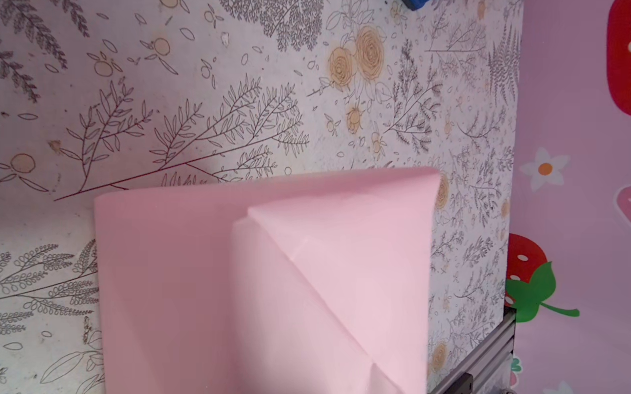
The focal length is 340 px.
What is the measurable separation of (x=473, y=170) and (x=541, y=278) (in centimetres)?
29.8

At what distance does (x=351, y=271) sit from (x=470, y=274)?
18.73 inches

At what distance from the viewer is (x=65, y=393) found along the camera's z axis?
140 mm

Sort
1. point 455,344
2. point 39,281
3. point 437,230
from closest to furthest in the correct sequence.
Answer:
point 39,281, point 437,230, point 455,344

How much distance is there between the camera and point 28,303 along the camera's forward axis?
0.431ft

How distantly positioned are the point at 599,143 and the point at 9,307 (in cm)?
72.4

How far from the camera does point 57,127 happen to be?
0.14 metres

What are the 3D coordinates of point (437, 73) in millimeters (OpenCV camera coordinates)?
(124, -119, 403)

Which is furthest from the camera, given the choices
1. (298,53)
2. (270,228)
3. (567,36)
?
(567,36)

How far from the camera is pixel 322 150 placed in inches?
10.78

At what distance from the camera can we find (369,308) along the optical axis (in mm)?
96

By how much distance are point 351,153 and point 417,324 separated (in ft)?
0.65

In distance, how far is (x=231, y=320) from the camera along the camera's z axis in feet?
0.23

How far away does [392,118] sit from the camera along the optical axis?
1.125ft

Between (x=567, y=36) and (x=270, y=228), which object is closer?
(x=270, y=228)

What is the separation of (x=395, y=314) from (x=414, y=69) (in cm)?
30.9

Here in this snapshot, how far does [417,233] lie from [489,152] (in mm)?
466

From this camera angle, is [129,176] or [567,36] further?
[567,36]

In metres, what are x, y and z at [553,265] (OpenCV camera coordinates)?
(0.399, 0.115, 0.637)

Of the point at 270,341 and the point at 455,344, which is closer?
the point at 270,341

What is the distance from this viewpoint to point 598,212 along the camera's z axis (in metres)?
0.59

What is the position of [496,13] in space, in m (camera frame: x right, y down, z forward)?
(0.224, -0.213, 0.508)

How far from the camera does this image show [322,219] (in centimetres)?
8.1
